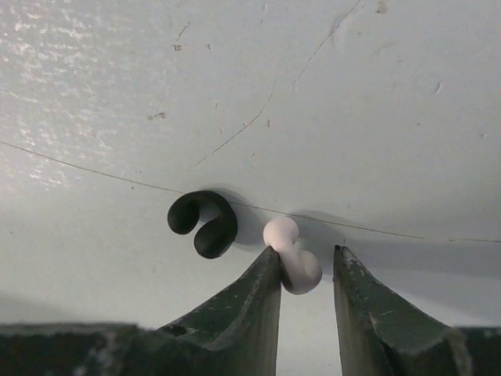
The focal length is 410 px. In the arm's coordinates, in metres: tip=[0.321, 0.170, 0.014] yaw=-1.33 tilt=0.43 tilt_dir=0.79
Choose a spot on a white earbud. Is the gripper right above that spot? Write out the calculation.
White earbud: pixel (281, 231)
Spot straight below the gripper: (307, 253)
Gap right in the picture ~ -0.009 m
Gap up in the picture ~ 0.009 m
Picture right, in the arm's axes = (cos(yaw), sin(yaw)) = (cos(-1.33), sin(-1.33)) = (0.238, -0.971)
Picture up, in the arm's axes = (-sin(yaw), cos(yaw)) = (0.971, 0.238)
Move = gap right * picture right + gap up * picture up = -0.009 * (0.238, -0.971) + 0.009 * (0.971, 0.238) = (0.007, 0.011) m
Target = tip + move = (0.321, 0.170) + (0.007, 0.011) = (0.328, 0.181) m
Distance to move = sqrt(0.007**2 + 0.011**2) = 0.013 m
Lined up (within 0.02 m)? 0.013 < 0.02, so yes
